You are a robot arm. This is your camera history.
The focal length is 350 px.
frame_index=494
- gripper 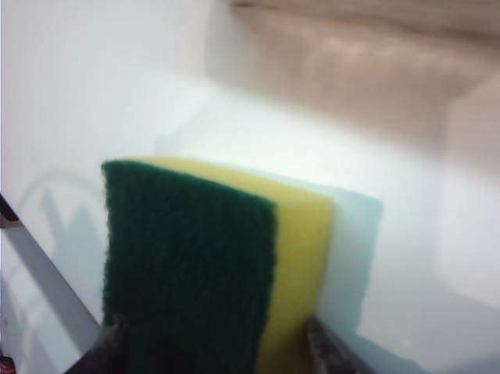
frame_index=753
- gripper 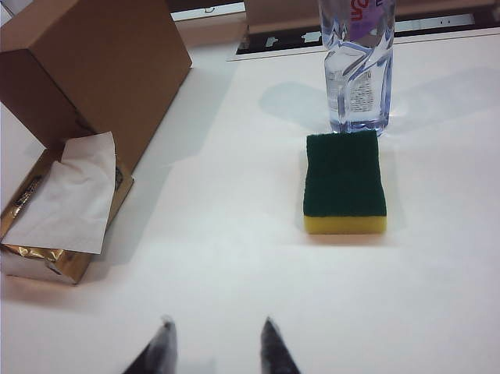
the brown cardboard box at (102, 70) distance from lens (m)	0.386
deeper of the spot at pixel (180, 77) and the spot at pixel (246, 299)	spot at pixel (180, 77)
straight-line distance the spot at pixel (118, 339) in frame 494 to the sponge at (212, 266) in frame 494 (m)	0.028
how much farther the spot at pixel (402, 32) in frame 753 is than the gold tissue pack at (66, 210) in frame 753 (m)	0.156
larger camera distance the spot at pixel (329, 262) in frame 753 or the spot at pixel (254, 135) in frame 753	spot at pixel (254, 135) in frame 753
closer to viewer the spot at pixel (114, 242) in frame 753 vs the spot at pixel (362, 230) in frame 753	spot at pixel (362, 230) in frame 753
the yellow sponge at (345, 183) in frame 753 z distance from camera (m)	0.322
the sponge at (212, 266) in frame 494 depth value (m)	0.088
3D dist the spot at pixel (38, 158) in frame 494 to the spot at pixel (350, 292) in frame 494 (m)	0.197
